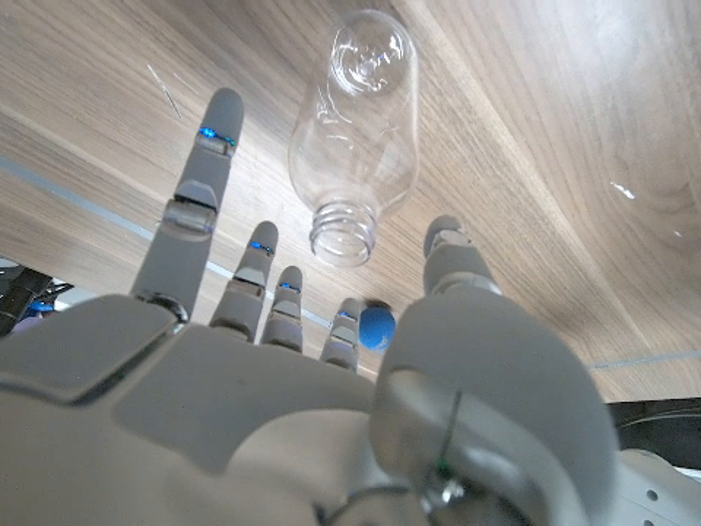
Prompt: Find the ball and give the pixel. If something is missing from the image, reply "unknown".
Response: (376,325)

